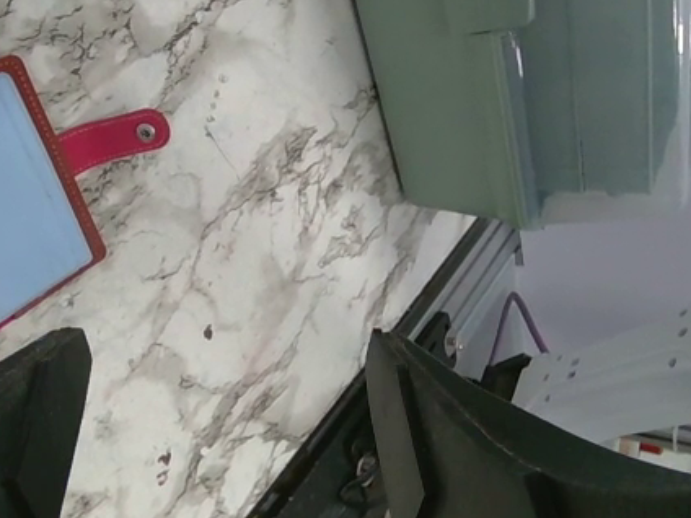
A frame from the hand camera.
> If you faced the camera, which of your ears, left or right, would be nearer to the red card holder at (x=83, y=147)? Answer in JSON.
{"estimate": "right"}
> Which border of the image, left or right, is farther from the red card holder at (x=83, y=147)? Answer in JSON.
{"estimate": "right"}
